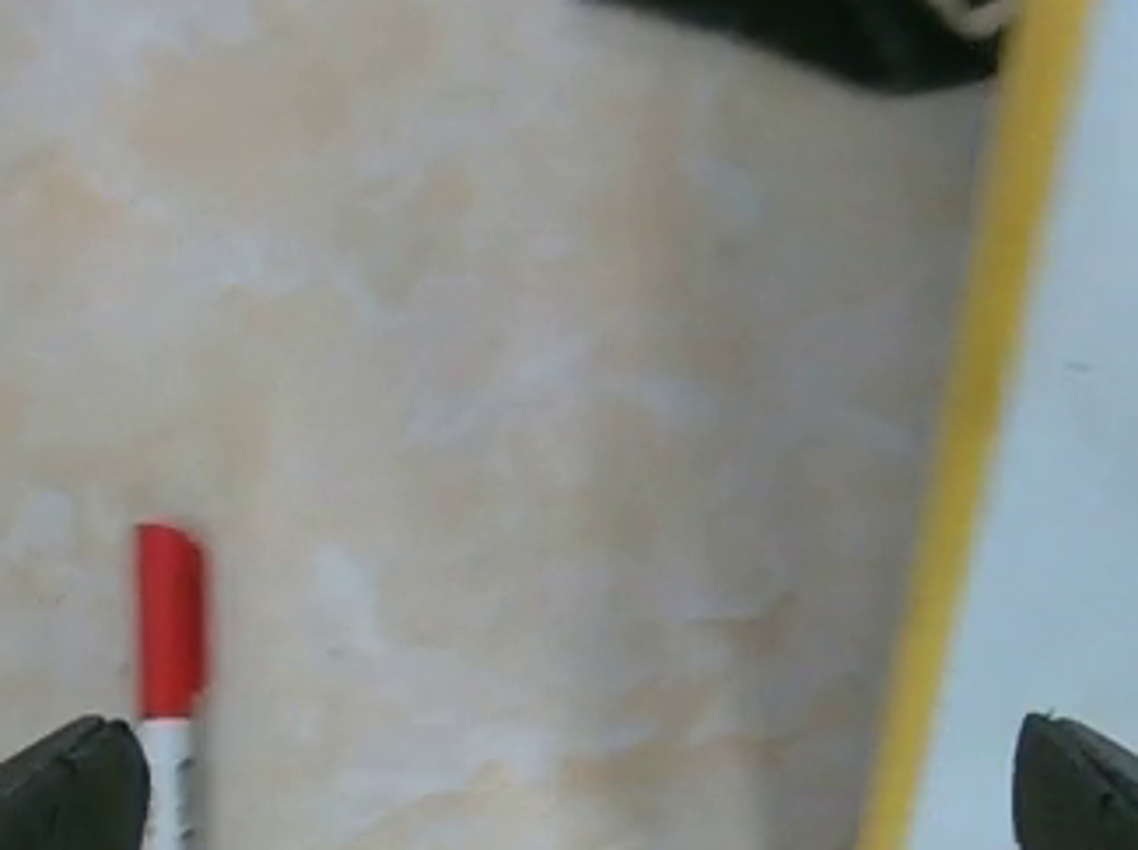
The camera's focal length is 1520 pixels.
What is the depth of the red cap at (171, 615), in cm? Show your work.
Physical size ~ 4.0 cm
Endpoints: (171, 526), (171, 715)
Apparent size = 715 - 526 = 189 px
Depth = focal length * physical size / apparent size = 1520 * 4.0 / 189 = 32.2 cm
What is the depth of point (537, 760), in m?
0.334
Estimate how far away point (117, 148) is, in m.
0.349
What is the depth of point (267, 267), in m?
0.348
